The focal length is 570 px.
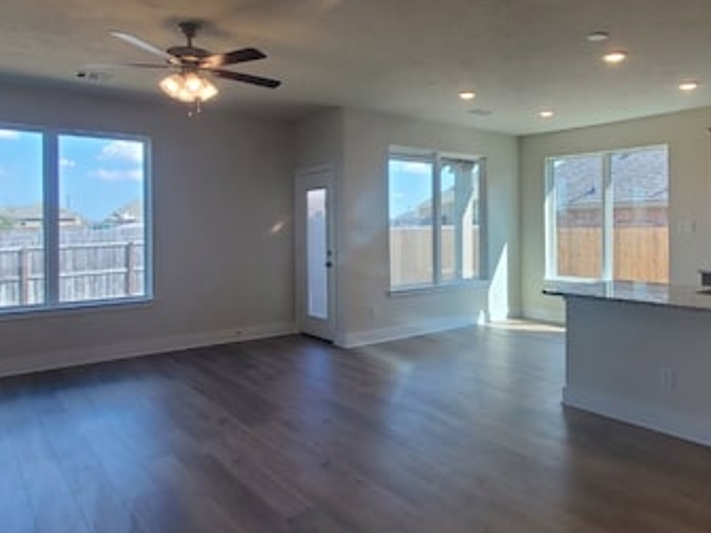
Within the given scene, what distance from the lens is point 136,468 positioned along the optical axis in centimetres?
354

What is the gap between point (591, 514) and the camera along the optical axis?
275 cm

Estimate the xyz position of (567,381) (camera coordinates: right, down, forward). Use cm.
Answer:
(165, 86, 428)

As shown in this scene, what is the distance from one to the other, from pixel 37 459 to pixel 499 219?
6.16 metres

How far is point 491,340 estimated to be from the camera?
6.63 metres

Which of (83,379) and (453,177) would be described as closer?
(83,379)

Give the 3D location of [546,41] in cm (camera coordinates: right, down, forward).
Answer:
(139, -163, 385)

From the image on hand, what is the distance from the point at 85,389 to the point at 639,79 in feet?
18.3

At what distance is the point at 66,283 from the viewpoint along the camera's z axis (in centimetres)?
607

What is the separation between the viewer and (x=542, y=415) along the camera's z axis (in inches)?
161

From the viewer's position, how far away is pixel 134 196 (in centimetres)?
641

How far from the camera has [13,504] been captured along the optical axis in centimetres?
319

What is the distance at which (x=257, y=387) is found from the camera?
507cm

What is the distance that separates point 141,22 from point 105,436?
2.75 metres

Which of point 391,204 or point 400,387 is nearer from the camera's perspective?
point 400,387

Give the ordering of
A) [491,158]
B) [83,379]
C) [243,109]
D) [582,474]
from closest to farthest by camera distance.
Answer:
[582,474] < [83,379] < [243,109] < [491,158]

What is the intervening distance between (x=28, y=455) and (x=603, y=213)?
6538 millimetres

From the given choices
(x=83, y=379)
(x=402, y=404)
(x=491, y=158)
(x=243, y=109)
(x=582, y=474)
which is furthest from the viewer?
(x=491, y=158)

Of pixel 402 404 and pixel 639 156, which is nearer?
pixel 402 404

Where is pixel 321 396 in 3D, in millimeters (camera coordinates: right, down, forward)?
(-248, 1038, 4773)

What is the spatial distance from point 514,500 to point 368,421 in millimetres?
1406

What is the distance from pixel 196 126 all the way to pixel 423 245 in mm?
3115

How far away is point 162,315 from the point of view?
21.6 ft
